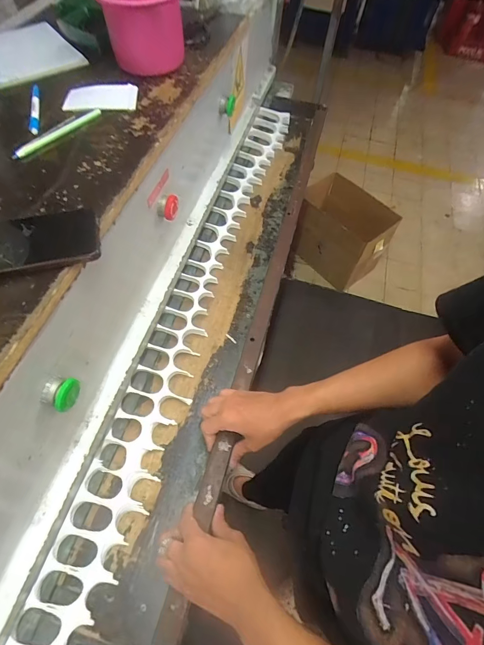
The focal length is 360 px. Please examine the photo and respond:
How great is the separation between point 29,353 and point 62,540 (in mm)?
267

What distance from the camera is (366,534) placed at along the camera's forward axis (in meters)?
0.355

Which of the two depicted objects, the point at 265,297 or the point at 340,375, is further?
the point at 265,297

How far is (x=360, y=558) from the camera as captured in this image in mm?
343

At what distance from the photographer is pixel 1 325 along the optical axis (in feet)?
1.098

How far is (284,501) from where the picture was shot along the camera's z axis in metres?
1.143

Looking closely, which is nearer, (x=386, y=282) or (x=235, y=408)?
(x=235, y=408)

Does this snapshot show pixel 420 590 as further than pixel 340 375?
No

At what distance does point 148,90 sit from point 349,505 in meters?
0.663

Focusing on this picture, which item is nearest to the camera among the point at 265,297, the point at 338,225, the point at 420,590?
the point at 420,590

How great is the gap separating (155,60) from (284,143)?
45.4 cm

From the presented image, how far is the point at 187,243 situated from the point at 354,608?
0.606 m

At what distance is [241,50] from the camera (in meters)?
0.809

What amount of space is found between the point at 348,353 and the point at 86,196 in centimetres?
171.7

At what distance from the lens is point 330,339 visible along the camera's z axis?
6.238 ft

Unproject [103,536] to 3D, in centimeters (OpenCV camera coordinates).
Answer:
(-18.3, 28.4, 47.1)

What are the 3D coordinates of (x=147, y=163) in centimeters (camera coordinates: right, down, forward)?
(-12.9, -21.8, 48.6)

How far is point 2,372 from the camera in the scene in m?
0.317

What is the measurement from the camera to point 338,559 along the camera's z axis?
357 millimetres

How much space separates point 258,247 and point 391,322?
138.2cm

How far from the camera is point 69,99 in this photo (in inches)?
21.84

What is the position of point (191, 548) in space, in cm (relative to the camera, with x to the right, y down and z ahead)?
(-5.9, 26.4, 41.4)

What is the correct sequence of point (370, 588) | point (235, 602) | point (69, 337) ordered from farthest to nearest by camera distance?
1. point (69, 337)
2. point (235, 602)
3. point (370, 588)
